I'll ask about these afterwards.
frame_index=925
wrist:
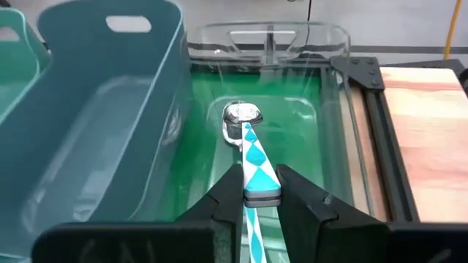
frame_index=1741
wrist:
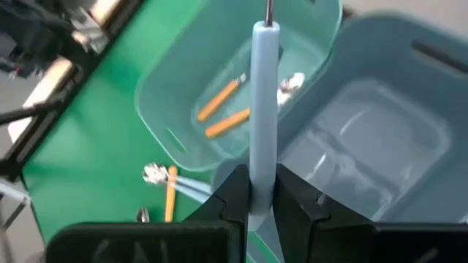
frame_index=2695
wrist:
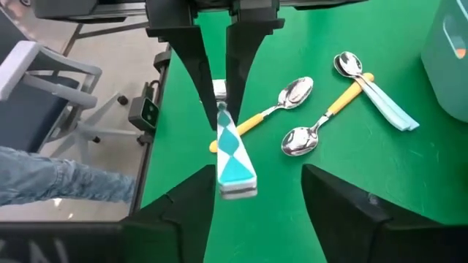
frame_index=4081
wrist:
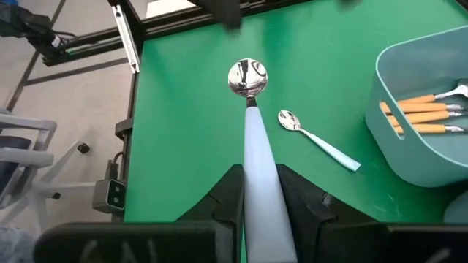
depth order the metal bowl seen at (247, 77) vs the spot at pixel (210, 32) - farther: spot at pixel (210, 32)
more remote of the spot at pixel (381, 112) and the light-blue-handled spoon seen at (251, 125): spot at pixel (381, 112)
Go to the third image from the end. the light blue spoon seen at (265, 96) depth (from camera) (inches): 3.2
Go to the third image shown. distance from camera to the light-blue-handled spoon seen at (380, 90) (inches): 13.5
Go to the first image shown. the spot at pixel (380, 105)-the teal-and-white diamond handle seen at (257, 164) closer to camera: teal-and-white diamond handle seen at (257, 164)
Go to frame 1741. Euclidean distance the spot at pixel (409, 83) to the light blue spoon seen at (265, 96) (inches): 11.2
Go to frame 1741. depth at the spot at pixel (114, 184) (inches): 19.1
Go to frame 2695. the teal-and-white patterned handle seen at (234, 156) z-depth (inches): 4.2
